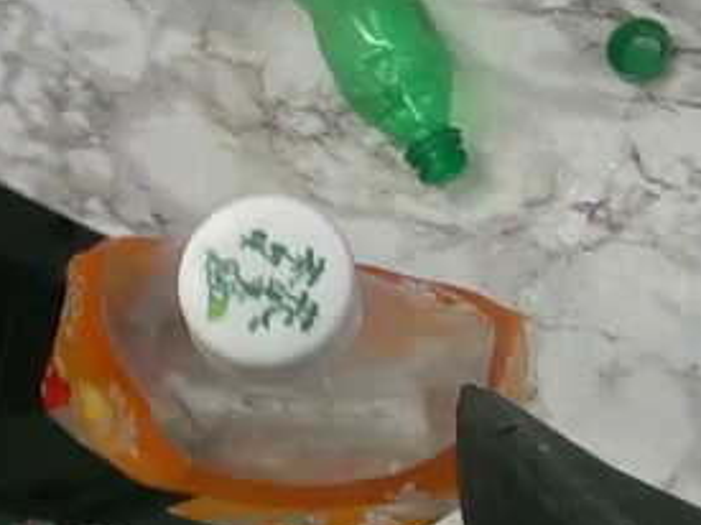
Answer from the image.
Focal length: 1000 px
Do you know how wide the green cap at 635,47 is, in cm? Round it. Number only. Answer: 3
the white cap at 268,294, width
Use cm. Round it. Number only. Answer: 3
Which is farther out, the green bottle at 388,57 or the wide orange bottle at 258,375? Answer: green bottle
How far away from the viewer does the white cap at 268,294 sit, in cm? Round it. Number only. Answer: 16
